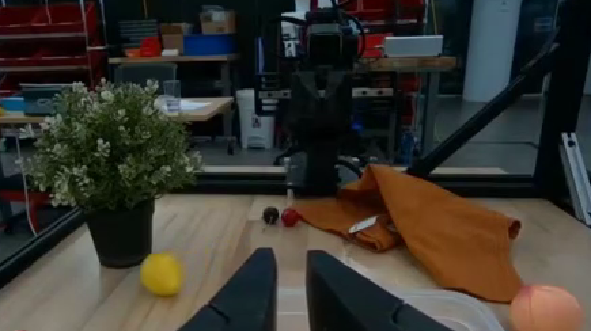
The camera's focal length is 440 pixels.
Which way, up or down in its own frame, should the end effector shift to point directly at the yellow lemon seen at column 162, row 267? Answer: down
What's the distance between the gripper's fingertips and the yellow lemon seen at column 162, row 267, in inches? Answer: 14.6
